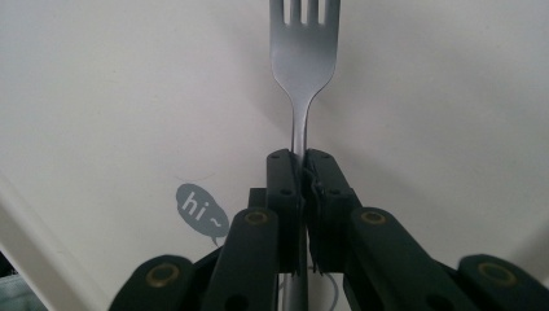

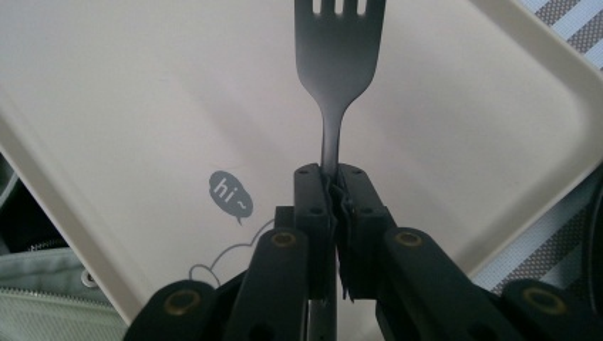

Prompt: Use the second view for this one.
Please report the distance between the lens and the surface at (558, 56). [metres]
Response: 0.159 meters.

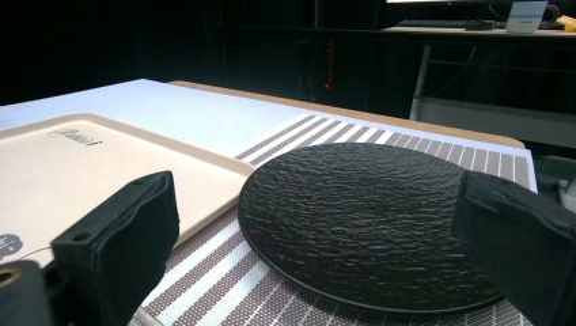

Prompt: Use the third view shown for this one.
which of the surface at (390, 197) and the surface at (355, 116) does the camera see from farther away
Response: The surface at (355, 116).

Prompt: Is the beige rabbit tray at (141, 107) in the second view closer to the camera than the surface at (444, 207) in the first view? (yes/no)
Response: No.

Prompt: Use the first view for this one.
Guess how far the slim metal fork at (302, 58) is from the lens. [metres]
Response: 0.098 meters.

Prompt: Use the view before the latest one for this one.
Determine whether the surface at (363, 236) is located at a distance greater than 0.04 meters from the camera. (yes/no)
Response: Yes.

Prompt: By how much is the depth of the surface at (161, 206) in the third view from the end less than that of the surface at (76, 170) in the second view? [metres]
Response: 0.050 meters.

